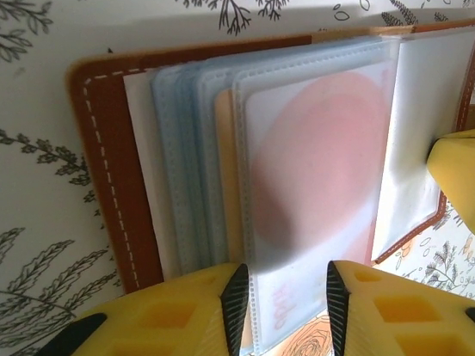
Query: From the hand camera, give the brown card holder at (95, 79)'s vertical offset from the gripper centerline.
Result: up: 5.7 centimeters
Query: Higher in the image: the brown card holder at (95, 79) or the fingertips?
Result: the brown card holder at (95, 79)
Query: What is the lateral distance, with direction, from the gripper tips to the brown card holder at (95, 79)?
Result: left: 3.7 centimeters
